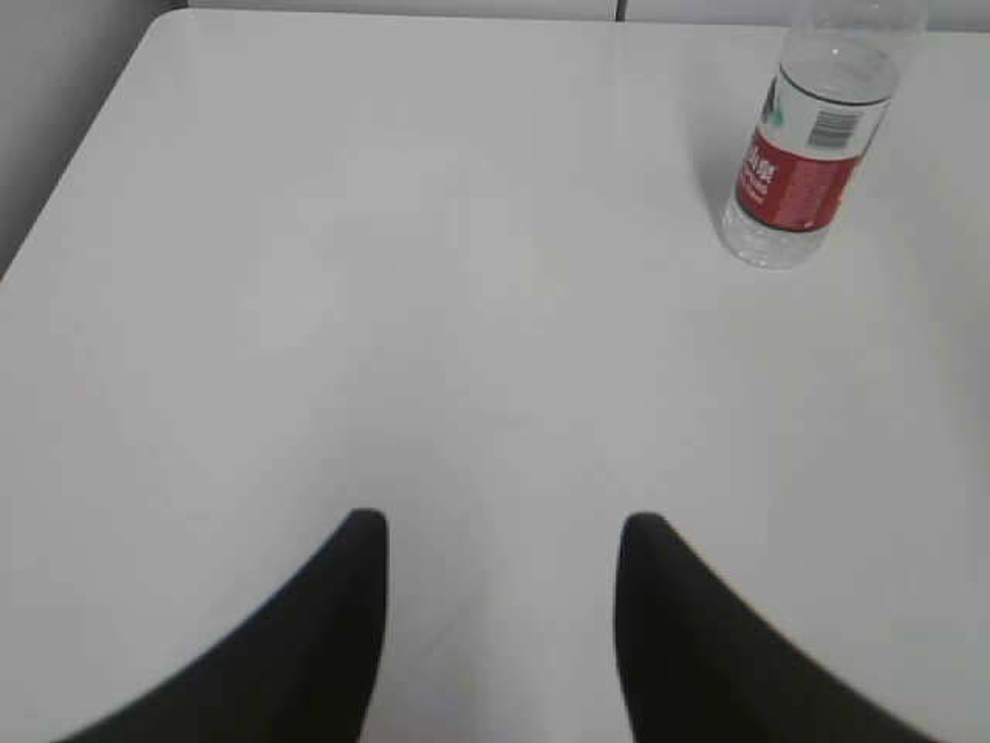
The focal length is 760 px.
### Looking at this frame, should the TCP go left to align with the bottle at (846, 47)? Yes or no?
no

### What is the depth gap between the gripper fingertips and the bottle at (846, 47), along the approach direction only? [millimeters]
291

### Teleop check: in the wrist view, should I jog up or down to line up with the bottle at (846, 47), and how far? [millimeters] Positive means up.
74

